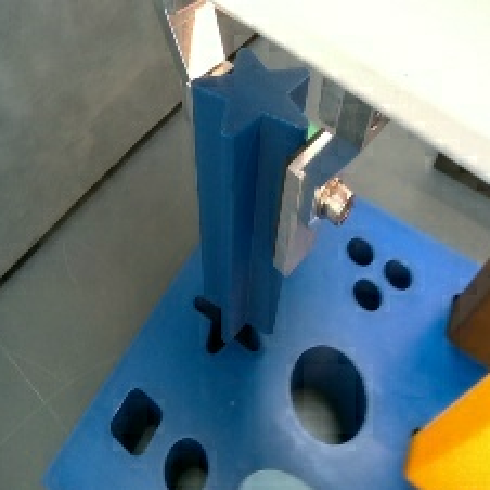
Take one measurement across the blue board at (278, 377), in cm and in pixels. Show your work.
True size ≈ 21.1 cm
Edge pixels: (109, 377), (480, 377)
Apparent size = 480 - 109 = 371 px
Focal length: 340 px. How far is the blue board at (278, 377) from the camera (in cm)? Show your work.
Depth = focal length · true size / apparent size = 340 · 21.1 / 371 = 19.3 cm
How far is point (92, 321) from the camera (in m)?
0.262
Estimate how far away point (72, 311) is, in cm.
26.6
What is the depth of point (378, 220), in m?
0.244
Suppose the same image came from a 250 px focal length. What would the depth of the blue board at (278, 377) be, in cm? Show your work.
Depth = focal length · true size / apparent size = 250 · 21.1 / 371 = 14.2 cm
